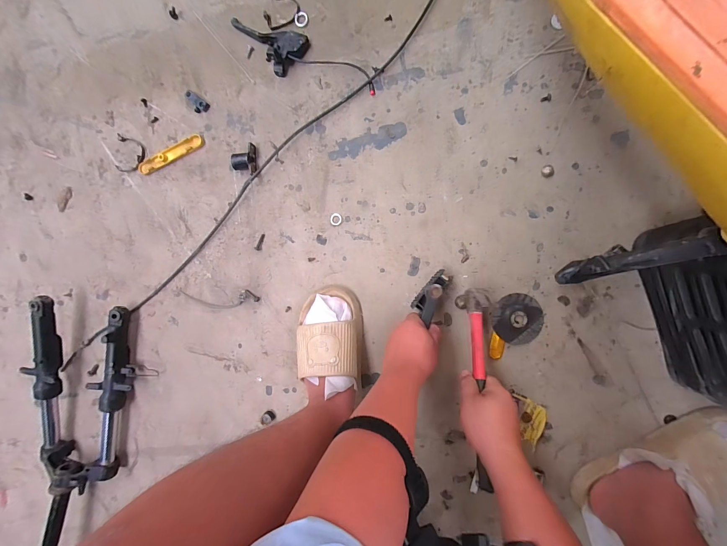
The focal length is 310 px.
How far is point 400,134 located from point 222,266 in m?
0.432

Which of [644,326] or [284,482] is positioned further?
[644,326]

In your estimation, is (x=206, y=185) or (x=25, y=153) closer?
(x=206, y=185)

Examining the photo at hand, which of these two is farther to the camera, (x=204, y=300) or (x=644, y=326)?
(x=204, y=300)

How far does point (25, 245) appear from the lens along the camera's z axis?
69.3 cm

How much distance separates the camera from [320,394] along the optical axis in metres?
0.494

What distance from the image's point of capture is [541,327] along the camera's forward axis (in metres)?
0.547

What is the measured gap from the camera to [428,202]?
565mm

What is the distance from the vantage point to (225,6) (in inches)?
24.12

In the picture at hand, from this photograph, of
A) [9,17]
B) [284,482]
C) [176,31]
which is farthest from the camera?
[9,17]

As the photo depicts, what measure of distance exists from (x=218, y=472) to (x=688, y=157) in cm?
50.9

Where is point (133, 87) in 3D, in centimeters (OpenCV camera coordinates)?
(-48.3, -38.8, 65.5)

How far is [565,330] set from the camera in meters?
0.544

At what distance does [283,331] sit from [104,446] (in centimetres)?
45.5

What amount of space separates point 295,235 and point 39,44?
0.734 metres

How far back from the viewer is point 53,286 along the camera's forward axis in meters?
0.685

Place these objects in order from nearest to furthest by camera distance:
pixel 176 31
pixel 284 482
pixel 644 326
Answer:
pixel 284 482, pixel 644 326, pixel 176 31

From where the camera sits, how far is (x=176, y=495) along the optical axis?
230 mm

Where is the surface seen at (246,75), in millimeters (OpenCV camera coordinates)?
(-228, -383, 607)

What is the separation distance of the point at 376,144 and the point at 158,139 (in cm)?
46.0

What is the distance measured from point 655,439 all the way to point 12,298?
52.05 inches

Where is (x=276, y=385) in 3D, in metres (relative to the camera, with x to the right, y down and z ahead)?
(-0.177, 0.228, 0.631)

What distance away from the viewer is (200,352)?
0.643 meters
